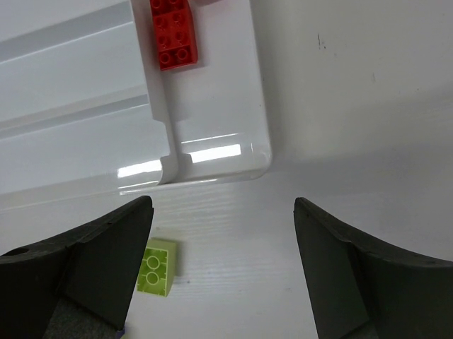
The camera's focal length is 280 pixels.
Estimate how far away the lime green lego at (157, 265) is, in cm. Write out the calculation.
True size ≈ 5.0 cm
Edges: (152, 293), (163, 241)
Size in the image = √((163 − 152)² + (293 − 241)²) = 53 px
Distance = focal length × true size ÷ size in the image = 280 × 5.0 ÷ 53 = 26.4 cm
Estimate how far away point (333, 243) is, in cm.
9.1
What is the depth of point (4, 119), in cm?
30.0
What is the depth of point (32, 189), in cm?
30.1
